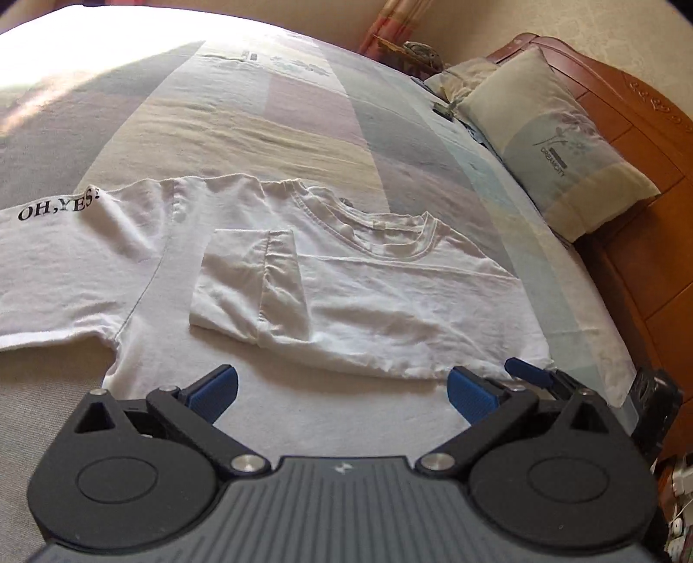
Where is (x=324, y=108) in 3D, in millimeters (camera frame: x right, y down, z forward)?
(-34, -321, 502)

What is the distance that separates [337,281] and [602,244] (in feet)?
2.891

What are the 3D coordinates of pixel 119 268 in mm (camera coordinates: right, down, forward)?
(-162, -17, 193)

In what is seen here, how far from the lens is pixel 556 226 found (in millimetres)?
716

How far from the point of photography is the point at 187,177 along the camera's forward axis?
26.7 cm

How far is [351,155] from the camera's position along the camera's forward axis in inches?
16.87

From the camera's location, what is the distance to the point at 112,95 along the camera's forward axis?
293mm

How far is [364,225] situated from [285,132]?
0.606 ft

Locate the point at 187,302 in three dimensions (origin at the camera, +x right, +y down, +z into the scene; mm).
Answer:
(-108, 7, 204)

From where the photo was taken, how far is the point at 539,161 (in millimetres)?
721

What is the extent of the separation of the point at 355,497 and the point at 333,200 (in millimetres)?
316

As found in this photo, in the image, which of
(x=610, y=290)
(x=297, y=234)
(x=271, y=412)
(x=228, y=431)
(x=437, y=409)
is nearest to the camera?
(x=228, y=431)

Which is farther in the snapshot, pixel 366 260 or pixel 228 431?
pixel 366 260

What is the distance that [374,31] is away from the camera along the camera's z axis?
64.96 inches

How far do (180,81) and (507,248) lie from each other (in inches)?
23.65

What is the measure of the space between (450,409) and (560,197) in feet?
2.405

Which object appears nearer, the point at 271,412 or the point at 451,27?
the point at 271,412

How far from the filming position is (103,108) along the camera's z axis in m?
0.272

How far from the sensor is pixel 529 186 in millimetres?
779

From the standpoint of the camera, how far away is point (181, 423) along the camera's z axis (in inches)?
2.85

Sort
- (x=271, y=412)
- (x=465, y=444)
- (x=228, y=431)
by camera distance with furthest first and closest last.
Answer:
(x=271, y=412)
(x=228, y=431)
(x=465, y=444)

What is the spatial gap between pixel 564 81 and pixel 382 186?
119.5 centimetres

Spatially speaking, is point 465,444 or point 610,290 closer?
point 465,444
